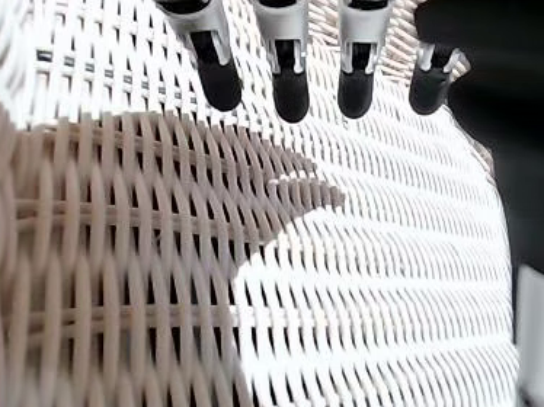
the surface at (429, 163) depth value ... 257 mm
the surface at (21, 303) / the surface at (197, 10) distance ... 77 mm
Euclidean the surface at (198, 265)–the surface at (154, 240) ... 14 mm
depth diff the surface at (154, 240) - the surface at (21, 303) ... 28 mm
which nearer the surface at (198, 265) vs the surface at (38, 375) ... the surface at (38, 375)
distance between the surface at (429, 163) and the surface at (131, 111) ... 172 mm
